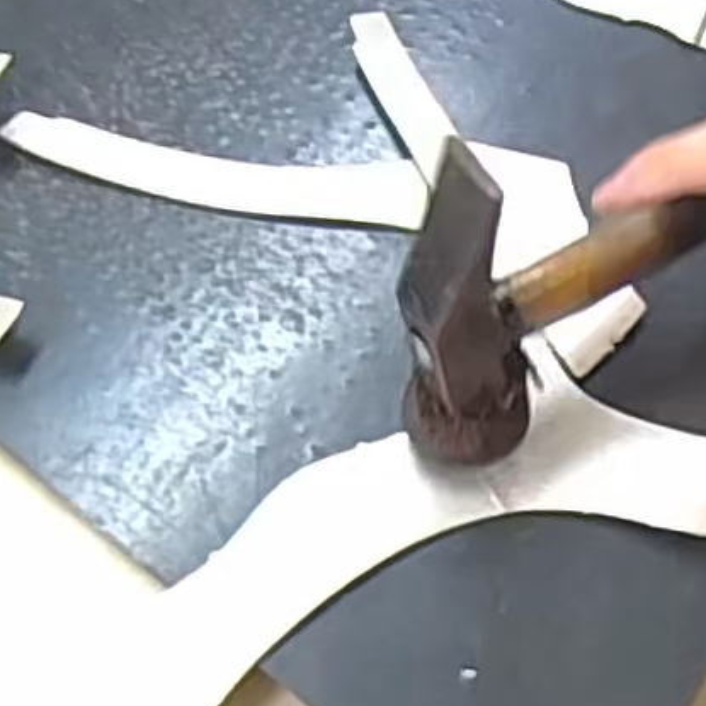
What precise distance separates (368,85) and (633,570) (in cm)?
16.6

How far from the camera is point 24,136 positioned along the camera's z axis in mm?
349

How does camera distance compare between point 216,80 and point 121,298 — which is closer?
point 121,298

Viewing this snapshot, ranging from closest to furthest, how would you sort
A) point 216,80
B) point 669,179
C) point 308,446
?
1. point 669,179
2. point 308,446
3. point 216,80

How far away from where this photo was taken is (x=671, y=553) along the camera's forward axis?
29.2 centimetres

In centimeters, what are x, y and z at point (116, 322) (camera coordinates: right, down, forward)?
(-6.5, -0.9, 32.6)

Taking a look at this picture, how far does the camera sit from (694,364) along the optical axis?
0.314 m

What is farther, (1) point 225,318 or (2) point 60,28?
(2) point 60,28

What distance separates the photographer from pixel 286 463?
1.005 feet

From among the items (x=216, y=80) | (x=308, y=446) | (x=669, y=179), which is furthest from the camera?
(x=216, y=80)

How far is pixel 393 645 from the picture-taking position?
0.937 feet

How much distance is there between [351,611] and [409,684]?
0.022 m

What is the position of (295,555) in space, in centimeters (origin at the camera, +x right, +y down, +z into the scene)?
(-1.4, 4.9, 29.3)

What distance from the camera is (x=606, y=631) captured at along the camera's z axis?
0.287m

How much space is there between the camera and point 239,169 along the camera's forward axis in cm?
34.7

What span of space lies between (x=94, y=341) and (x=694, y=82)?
201mm

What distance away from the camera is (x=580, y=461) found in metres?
0.304

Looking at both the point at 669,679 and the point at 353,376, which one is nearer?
the point at 669,679

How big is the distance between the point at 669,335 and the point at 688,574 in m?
0.065

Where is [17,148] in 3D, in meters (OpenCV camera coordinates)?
(-0.100, -0.061, 0.348)

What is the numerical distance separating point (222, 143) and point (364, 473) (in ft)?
0.379

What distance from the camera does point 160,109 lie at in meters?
0.359

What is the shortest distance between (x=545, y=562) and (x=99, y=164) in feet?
0.570
